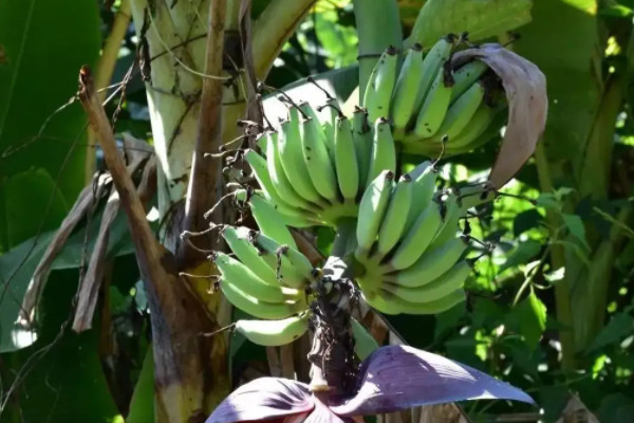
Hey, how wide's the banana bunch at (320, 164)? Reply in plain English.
Somewhere near 0.17 m.
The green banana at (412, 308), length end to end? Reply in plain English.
That's around 0.12 m.
